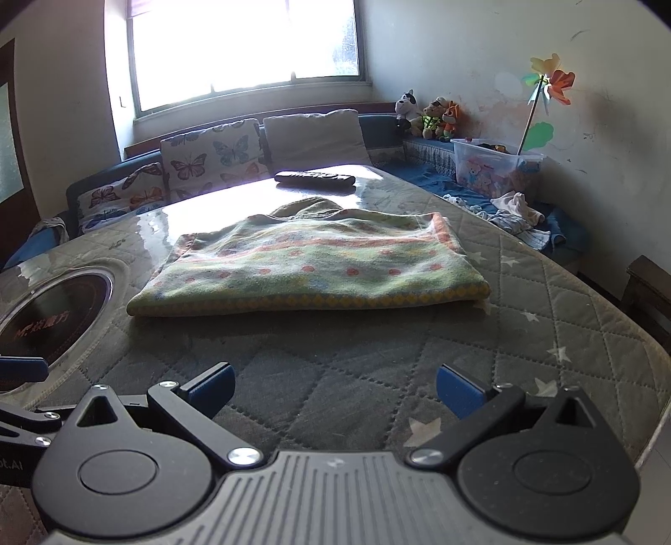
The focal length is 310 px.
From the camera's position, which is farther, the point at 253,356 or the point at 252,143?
the point at 252,143

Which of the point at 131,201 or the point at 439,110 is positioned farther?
the point at 439,110

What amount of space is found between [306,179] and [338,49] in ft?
8.66

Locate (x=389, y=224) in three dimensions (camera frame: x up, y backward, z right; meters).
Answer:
(0.072, -0.332, 0.059)

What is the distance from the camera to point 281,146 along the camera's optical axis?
167.0 centimetres

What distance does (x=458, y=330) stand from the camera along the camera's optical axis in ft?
0.70

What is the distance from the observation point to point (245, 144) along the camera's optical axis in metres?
1.59

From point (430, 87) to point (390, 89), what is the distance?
0.54m

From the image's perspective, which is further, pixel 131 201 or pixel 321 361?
pixel 131 201

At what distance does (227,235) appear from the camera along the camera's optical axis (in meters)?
0.34

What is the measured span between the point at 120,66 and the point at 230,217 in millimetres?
2299

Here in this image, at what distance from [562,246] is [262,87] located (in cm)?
244.9

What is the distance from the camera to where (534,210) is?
3.416 ft

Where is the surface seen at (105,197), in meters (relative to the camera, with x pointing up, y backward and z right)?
(0.546, -1.390, -1.347)

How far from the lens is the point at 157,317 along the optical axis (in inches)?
9.83

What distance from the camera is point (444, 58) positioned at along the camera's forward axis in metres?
1.49

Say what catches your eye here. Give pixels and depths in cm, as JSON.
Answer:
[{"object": "quilted grey star-print table cover", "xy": [545, 302], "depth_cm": 22.8}]

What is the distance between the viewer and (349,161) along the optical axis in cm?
176.0
